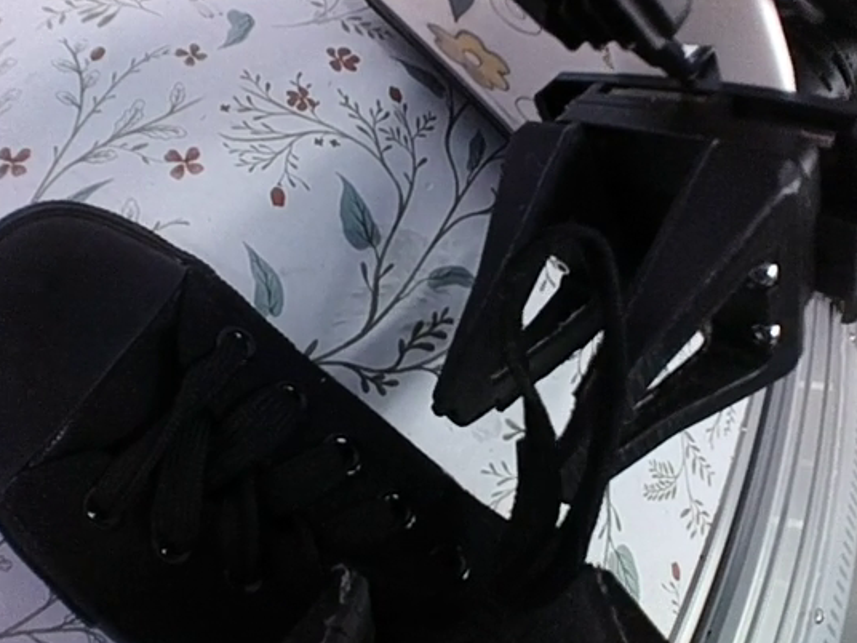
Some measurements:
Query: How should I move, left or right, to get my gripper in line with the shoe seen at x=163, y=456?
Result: Left, no doubt.
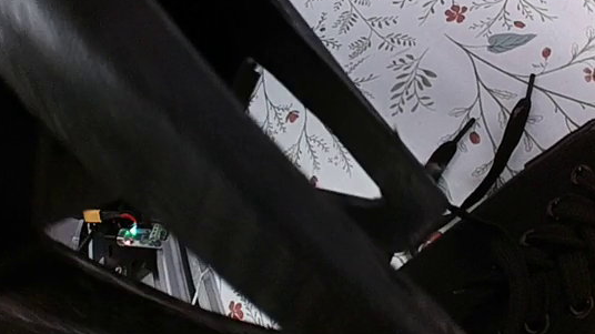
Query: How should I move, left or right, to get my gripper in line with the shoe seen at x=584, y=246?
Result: Right, no doubt.
